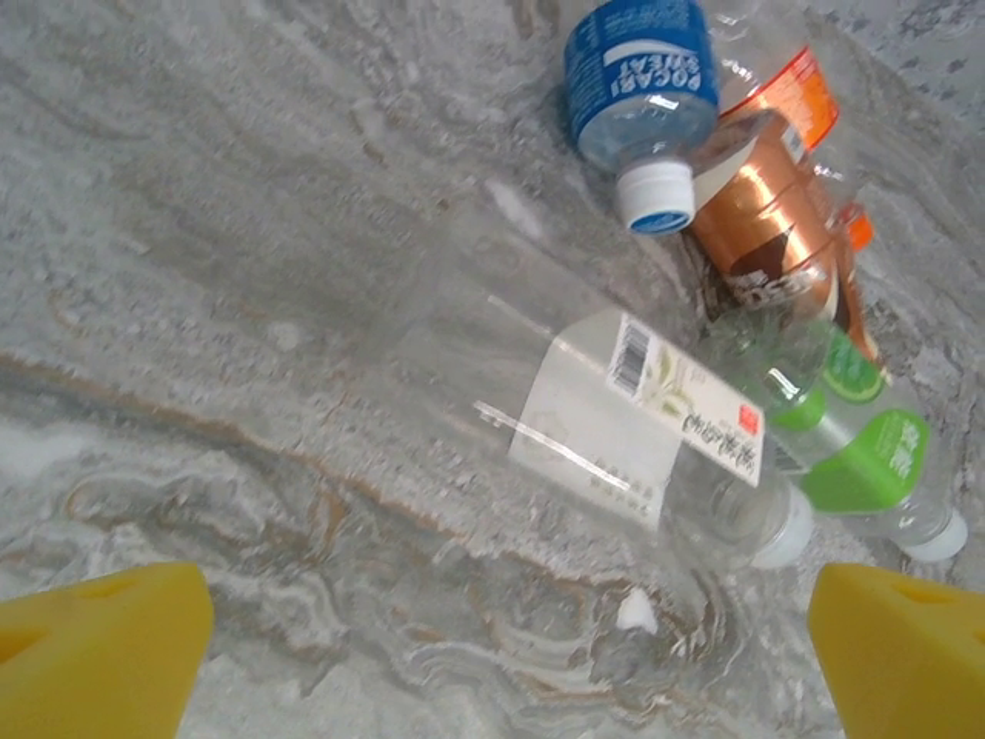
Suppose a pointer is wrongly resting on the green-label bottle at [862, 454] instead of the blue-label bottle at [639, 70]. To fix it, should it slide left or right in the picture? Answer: left
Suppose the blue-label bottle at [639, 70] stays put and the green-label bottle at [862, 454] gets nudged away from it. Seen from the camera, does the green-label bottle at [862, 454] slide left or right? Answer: right
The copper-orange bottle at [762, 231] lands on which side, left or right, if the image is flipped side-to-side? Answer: left
